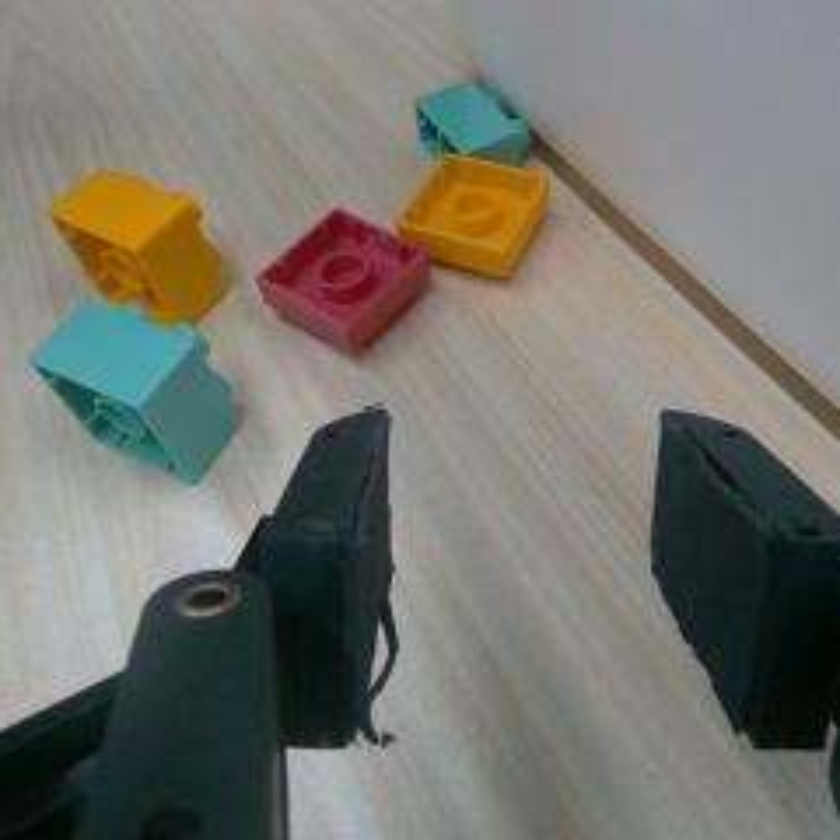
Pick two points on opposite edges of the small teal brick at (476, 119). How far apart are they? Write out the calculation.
True span: about 3.2 cm
Edge pixels: (417, 114), (525, 124)
Span in pixels = sqrt((525 - 417)^2 + (124 - 114)^2) = 108 px
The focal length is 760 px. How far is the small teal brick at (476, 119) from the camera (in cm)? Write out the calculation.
Distance = focal length * true span / span in pixels = 760 * 3.2 / 108 = 22.5 cm
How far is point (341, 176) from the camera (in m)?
0.234
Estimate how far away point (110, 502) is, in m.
0.173
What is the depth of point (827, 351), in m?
0.156
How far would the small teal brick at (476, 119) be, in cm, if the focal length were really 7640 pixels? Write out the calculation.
Distance = focal length * true span / span in pixels = 7640 * 3.2 / 108 = 226.4 cm
